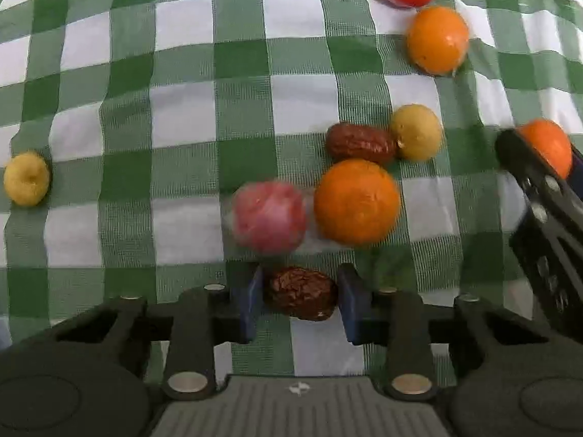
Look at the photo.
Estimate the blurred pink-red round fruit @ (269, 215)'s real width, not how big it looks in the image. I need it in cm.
3.2 cm
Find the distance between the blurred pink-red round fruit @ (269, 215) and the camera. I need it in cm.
15.0 cm
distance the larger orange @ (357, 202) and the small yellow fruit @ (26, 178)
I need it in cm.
15.8 cm
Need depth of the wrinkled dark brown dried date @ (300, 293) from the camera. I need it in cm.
13.2 cm
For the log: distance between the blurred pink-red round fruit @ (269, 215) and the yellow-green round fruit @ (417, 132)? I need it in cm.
7.6 cm
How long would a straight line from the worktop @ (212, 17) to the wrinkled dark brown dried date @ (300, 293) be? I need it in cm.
14.8 cm
